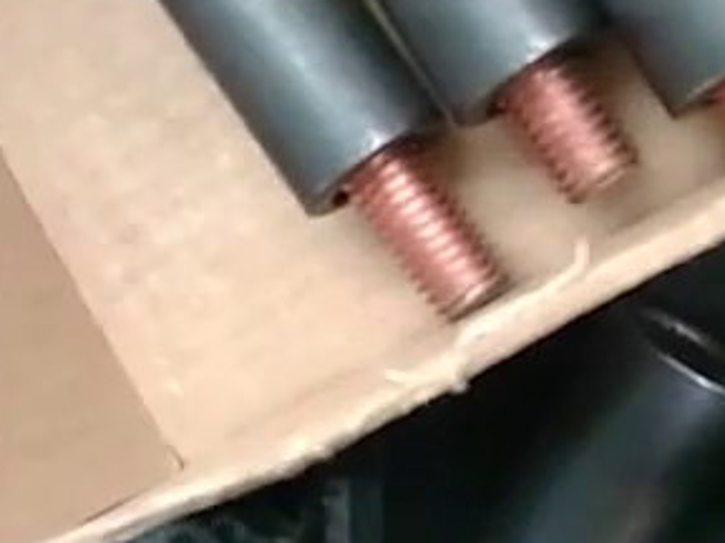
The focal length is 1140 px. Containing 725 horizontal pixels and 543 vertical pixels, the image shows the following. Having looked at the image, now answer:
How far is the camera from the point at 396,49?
0.122m

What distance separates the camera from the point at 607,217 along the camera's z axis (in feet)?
0.418

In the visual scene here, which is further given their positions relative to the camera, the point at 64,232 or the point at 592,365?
the point at 64,232

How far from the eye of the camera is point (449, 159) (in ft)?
0.440

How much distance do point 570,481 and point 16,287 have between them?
71mm

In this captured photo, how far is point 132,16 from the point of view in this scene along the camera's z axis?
0.470 feet

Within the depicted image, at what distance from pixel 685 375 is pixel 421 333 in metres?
0.032

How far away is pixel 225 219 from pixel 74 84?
2.7cm

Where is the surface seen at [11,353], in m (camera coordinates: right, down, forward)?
(-0.041, 0.010, 0.137)

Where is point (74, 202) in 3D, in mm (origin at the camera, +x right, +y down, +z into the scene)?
(-37, -9, 151)

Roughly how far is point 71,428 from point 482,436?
4.9 centimetres

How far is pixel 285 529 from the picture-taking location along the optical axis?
4.46 inches

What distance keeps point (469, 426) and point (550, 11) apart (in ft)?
0.177

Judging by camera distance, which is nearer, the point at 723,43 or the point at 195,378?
the point at 723,43

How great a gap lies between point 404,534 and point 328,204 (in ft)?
0.159

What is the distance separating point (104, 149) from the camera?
14.8 centimetres

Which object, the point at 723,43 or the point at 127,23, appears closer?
the point at 723,43

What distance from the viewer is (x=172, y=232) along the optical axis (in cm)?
14.6

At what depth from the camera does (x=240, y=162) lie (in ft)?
0.462

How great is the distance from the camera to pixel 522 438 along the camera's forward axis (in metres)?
0.138

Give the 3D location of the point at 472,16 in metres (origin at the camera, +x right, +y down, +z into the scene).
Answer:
(0.011, -0.025, 0.113)
